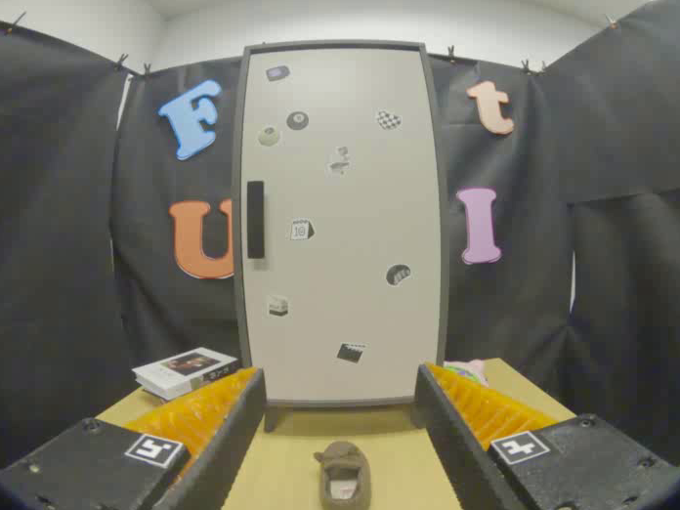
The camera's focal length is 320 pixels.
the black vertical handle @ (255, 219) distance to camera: 0.462 metres
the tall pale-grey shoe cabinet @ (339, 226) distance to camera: 0.465 metres
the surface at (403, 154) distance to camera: 0.456 metres
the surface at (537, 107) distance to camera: 0.852 metres
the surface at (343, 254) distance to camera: 0.469 metres
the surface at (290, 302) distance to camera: 0.474 metres
